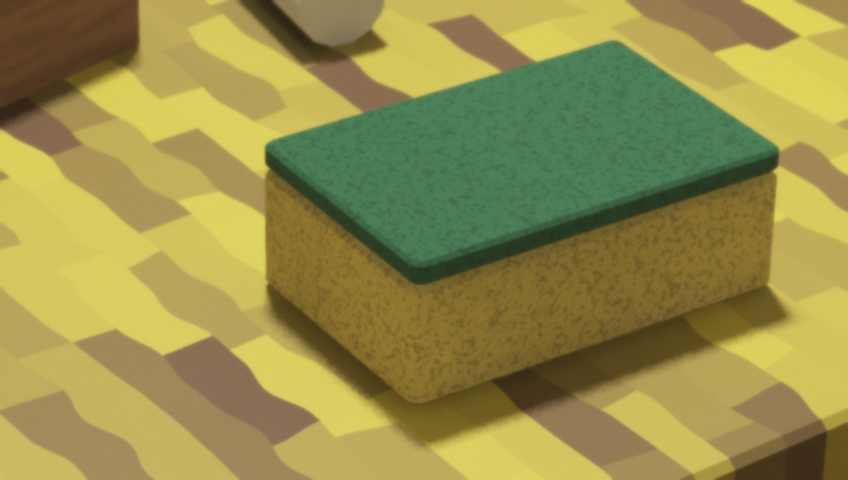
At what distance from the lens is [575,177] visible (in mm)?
777

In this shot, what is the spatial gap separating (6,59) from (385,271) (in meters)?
0.159

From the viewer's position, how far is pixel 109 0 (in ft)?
2.932

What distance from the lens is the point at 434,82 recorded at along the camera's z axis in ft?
2.931

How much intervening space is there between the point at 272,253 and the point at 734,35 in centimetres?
17.6

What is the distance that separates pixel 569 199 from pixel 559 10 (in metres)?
0.169

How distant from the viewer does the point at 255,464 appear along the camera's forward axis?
0.744 m

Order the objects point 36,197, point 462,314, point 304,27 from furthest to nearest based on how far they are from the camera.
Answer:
point 304,27
point 36,197
point 462,314

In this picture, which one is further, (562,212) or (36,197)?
(36,197)

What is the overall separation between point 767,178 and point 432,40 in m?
0.147

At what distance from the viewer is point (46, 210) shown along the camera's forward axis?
2.737 ft

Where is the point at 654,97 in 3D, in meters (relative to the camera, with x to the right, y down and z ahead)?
(0.053, -0.033, 0.809)

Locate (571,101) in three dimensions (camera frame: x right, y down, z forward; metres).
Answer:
(0.034, -0.032, 0.807)

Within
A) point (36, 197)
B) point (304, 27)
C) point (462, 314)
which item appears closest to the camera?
point (462, 314)

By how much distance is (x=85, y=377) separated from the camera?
772 mm

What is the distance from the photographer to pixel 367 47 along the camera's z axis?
90.9cm

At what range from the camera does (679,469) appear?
29.32 inches

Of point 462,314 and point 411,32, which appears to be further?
point 411,32

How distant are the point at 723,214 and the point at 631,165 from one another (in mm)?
24

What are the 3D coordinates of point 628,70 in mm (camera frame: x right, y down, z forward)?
(47, -39, 821)

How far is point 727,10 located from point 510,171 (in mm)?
171

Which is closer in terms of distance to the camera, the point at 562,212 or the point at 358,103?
the point at 562,212

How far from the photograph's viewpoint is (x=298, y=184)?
2.553ft
